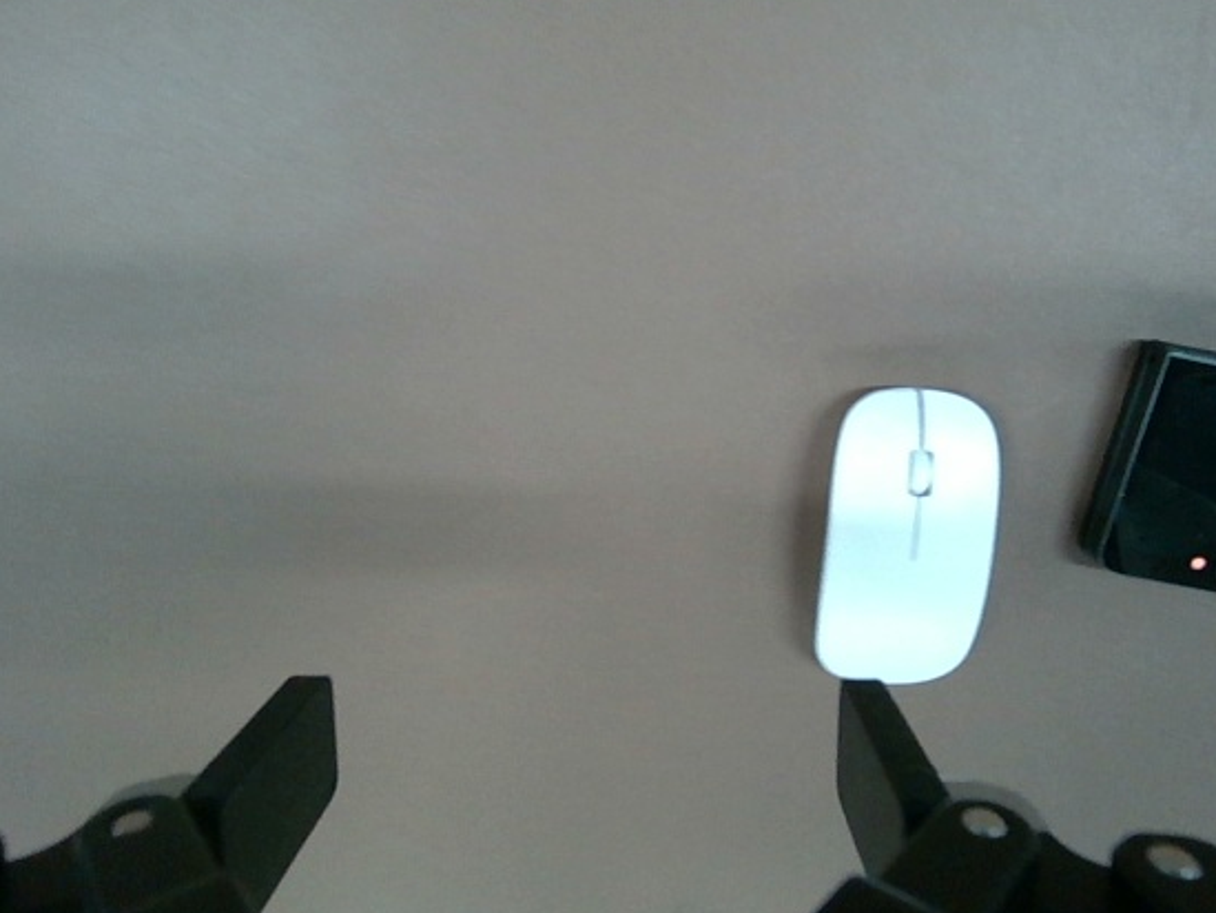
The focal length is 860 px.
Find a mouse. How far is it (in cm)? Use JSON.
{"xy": [911, 566], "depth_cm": 29.6}
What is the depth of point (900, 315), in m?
0.301
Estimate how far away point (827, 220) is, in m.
0.294
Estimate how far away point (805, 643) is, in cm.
32.9
